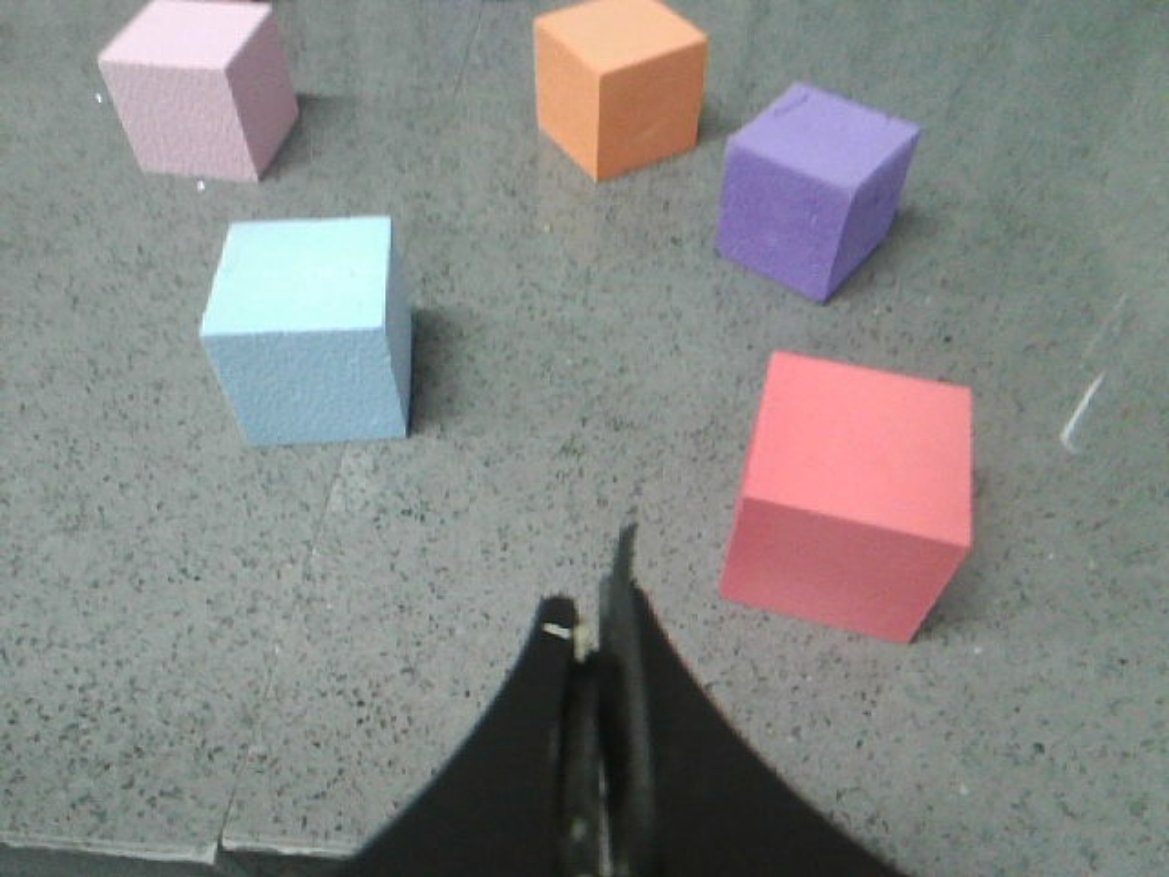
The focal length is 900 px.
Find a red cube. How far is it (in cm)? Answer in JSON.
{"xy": [853, 530], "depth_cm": 24.9}
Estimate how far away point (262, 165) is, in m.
0.445
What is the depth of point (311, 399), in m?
0.321
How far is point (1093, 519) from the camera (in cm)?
31.8
